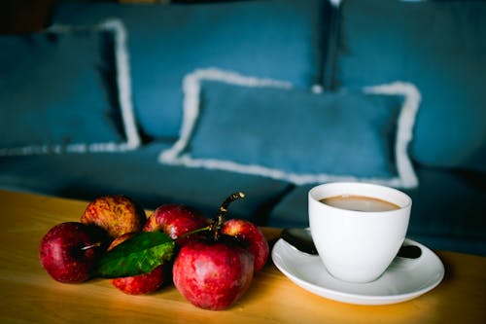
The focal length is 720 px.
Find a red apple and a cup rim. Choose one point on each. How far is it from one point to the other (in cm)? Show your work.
Red apple: at (213, 271), depth ≈ 58.1 cm
Cup rim: at (361, 194), depth ≈ 67.2 cm
Offset in the image plane ≈ 14.6 cm
Depth offset = 67.2 − 58.1 = 9.1 cm
Distance = √(offset in the image plane² + depth offset²) = √(14.6² + 9.1²) = 17.2 cm
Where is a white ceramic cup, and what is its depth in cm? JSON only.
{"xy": [358, 231], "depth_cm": 61.1}
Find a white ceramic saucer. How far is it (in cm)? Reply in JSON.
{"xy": [361, 293], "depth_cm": 62.1}
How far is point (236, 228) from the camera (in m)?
0.663
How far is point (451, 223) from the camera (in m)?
0.976
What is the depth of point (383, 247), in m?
0.620
